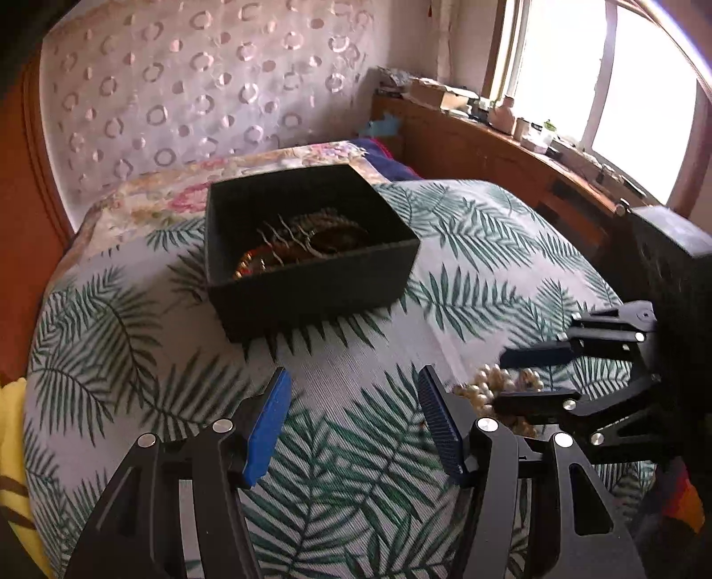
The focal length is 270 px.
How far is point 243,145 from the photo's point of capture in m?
1.593

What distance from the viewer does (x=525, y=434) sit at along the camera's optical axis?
131 millimetres

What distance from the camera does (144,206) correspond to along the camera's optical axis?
2.486 feet

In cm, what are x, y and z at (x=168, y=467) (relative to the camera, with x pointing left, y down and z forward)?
(5.5, 4.8, 5.6)

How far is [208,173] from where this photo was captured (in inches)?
37.71

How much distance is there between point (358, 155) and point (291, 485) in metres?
1.311

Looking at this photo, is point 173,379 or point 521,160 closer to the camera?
point 173,379

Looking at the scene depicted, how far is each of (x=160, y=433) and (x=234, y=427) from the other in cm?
9.9

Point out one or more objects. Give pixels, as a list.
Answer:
- black box (312, 249)

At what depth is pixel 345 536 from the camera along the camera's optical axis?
101 mm

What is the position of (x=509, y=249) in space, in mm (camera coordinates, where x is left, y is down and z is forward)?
(-174, -61, 272)

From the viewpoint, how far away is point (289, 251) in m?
0.204

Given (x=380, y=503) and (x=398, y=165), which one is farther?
(x=398, y=165)

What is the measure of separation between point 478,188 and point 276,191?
1.028ft

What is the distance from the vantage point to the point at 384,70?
1522mm

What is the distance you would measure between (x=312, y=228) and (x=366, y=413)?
0.156 meters

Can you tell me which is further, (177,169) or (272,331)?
(177,169)

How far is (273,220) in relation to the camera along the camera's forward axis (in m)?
0.228
